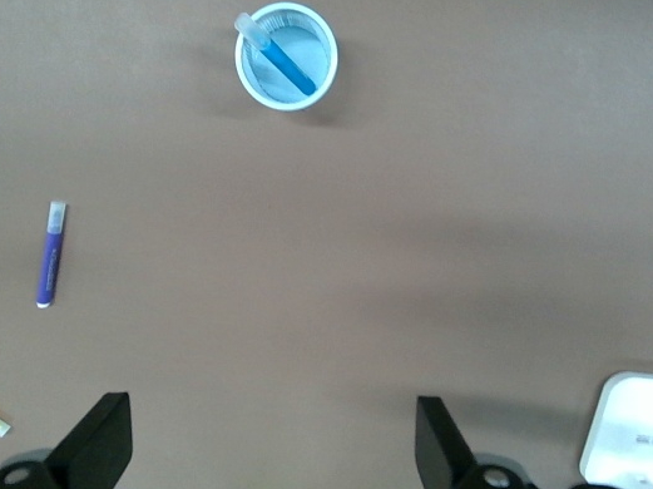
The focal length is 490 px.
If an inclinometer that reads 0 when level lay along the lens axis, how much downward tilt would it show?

Approximately 74°.

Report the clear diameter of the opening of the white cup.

Approximately 0.082 m.

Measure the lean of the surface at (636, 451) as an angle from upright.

Approximately 89°.

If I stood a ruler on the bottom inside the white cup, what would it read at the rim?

Approximately 0.091 m.

